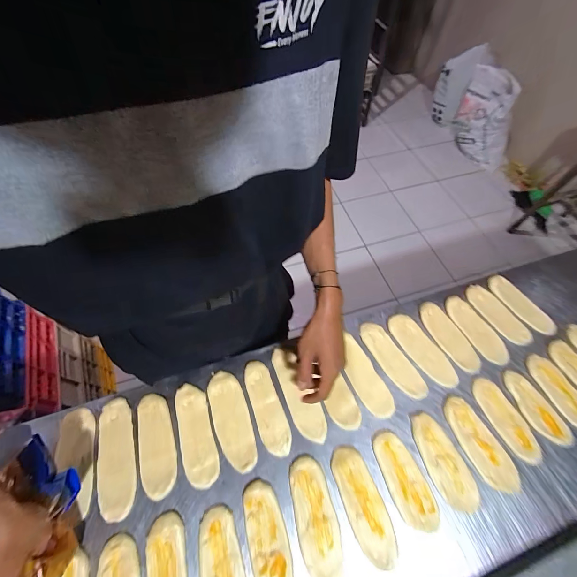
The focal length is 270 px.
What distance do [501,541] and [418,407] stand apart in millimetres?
214

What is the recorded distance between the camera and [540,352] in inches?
23.30

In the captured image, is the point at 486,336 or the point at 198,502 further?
the point at 486,336

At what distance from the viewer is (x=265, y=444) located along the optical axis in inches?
18.71

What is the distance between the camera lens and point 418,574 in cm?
40.2

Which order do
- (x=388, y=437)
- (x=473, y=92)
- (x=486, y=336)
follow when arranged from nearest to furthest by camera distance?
(x=388, y=437) < (x=486, y=336) < (x=473, y=92)

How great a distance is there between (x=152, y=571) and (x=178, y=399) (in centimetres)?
23.2

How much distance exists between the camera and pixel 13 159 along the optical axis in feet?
0.550

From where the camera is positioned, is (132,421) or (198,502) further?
(132,421)

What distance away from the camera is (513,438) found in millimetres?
494

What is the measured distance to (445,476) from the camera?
46.0 cm

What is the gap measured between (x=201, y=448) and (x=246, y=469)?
3.43 inches

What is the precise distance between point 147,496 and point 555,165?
2.926 metres

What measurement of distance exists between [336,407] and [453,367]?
10.26 inches

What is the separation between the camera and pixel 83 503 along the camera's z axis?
42.5cm

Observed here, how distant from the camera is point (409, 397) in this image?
1.698 ft

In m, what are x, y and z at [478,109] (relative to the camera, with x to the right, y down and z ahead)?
(1.383, -1.304, 1.955)

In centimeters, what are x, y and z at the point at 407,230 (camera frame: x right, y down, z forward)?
(89.0, -43.2, 200.5)

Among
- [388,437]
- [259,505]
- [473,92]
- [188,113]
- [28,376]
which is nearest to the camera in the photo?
[188,113]

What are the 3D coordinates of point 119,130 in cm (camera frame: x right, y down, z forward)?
(-11.1, -10.4, 17.7)

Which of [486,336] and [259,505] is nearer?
[259,505]

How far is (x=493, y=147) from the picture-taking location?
6.720ft

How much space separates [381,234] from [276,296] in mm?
1939
